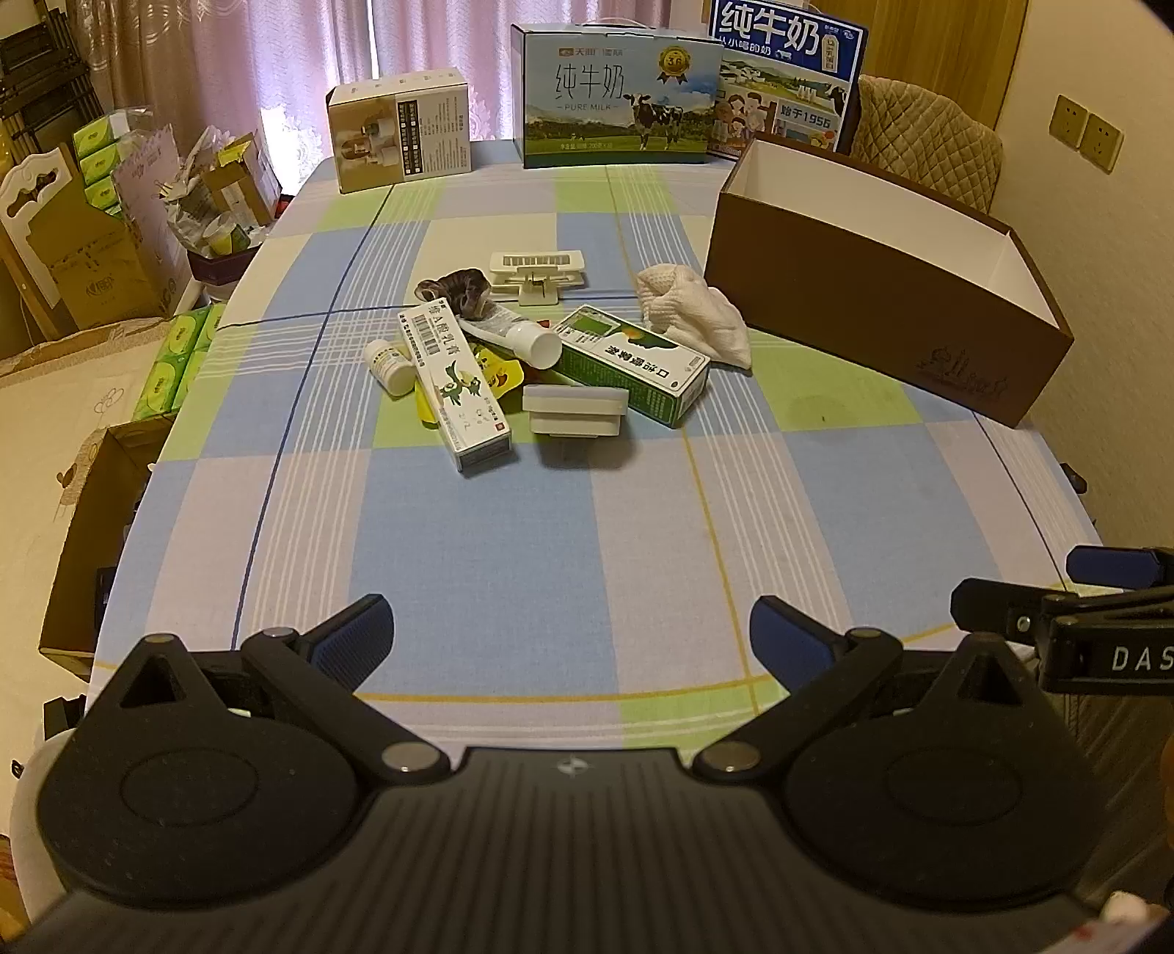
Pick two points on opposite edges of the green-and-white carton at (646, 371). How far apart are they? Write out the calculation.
Actual size ~ 11.6 cm
Opposite edges: (554, 328), (697, 396)
Size in the image = sqrt((697 - 554)**2 + (396 - 328)**2) = 158 px
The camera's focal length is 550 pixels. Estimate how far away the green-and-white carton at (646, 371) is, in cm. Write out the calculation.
Distance from the camera = focal length * actual size / size in the image = 550 * 11.6 / 158 = 40.4 cm
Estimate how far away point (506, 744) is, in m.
0.245
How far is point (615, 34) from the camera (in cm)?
52.9
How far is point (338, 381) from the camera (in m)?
0.403
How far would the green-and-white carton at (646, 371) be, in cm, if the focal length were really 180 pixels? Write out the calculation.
Distance from the camera = focal length * actual size / size in the image = 180 * 11.6 / 158 = 13.2 cm
